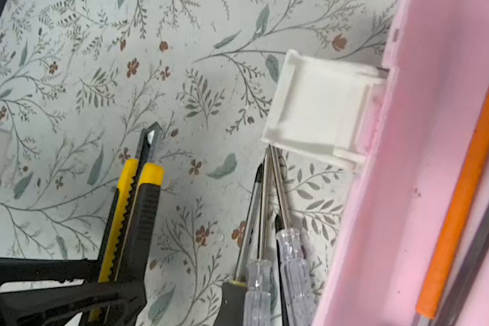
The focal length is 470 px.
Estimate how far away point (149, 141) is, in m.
0.308
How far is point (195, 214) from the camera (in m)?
0.353
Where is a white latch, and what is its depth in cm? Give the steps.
Pixel: (327, 101)
Opposite edges: (312, 157), (337, 60)
Size in pixels = sqrt((337 - 312)^2 + (157 - 60)^2) = 100 px
Physical size ≈ 4.8 cm
Distance from the camera = focal length * physical size / size in pixels = 470 * 4.8 / 100 = 22.6 cm
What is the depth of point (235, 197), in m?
0.338
